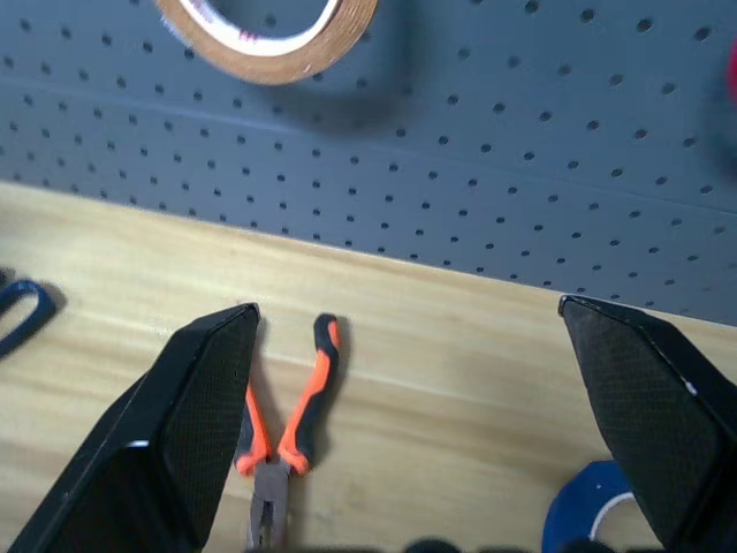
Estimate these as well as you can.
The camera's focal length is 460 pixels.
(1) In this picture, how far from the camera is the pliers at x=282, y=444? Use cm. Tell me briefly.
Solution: The depth is 25.1 cm.
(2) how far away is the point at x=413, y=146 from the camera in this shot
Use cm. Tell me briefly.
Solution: 27.6 cm from the camera.
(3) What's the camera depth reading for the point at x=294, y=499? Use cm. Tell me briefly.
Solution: About 24.0 cm.
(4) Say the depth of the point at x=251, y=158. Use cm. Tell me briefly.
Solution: About 31.0 cm.
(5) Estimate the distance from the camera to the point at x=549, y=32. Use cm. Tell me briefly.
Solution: That's 21.1 cm.
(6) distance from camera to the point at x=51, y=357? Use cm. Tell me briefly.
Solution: That's 28.3 cm.
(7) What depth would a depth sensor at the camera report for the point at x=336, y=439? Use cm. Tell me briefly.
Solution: Depth: 26.2 cm.
